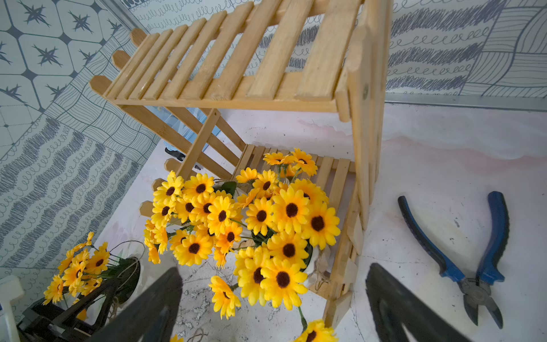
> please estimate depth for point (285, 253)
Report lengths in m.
0.179
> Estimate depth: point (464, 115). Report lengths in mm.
317
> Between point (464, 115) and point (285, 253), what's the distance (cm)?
37.1
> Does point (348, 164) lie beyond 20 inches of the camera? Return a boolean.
false
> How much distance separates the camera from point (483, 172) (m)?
0.276
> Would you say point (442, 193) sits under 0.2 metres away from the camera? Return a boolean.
false
